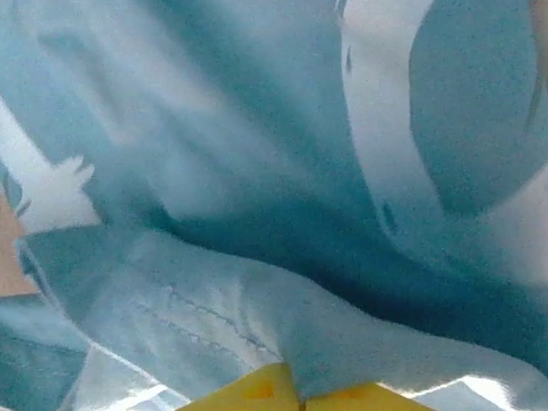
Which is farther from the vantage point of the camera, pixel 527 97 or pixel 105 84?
pixel 105 84

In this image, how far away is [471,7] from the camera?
4.02 inches

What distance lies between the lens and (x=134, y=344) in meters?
0.135

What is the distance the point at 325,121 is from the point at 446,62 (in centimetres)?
3.3

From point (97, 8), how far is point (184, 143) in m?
0.043

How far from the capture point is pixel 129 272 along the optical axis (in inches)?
5.58

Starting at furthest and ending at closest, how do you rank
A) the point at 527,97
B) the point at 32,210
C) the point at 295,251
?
1. the point at 32,210
2. the point at 295,251
3. the point at 527,97

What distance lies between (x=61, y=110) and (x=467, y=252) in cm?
14.2

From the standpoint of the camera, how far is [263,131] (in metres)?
0.137

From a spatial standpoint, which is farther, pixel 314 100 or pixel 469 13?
pixel 314 100

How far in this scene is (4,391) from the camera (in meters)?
0.153

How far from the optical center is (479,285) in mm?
126

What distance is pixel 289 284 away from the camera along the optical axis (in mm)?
120

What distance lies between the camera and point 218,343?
12.6 cm

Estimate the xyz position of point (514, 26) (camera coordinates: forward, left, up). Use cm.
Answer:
(10.1, -4.8, 3.6)

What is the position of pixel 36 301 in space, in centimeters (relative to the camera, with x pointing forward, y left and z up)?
(16.0, 7.3, -2.9)

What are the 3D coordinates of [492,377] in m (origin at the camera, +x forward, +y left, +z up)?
(0.109, -0.047, -0.037)

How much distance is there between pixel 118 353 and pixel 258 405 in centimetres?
7.4

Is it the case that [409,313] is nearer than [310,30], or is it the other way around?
[310,30]

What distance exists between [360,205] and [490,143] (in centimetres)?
3.8

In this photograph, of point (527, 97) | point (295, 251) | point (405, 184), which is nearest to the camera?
point (527, 97)

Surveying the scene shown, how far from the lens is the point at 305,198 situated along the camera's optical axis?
0.142m
